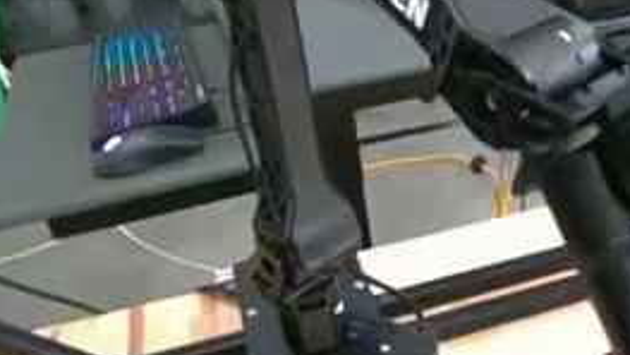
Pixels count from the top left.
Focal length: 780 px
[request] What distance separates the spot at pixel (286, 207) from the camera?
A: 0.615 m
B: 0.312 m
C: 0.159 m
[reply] A: 0.615 m
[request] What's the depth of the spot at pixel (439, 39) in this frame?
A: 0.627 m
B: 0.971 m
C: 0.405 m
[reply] C: 0.405 m
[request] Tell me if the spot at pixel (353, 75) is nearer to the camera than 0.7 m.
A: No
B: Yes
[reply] A: No
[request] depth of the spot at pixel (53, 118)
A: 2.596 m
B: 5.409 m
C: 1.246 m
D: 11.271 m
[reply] C: 1.246 m
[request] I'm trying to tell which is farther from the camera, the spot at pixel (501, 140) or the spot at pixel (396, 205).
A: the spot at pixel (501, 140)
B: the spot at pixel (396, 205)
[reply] B: the spot at pixel (396, 205)
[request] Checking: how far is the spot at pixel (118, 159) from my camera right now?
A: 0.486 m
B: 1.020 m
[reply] B: 1.020 m
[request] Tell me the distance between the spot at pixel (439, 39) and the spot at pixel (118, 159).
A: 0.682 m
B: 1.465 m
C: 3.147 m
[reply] A: 0.682 m
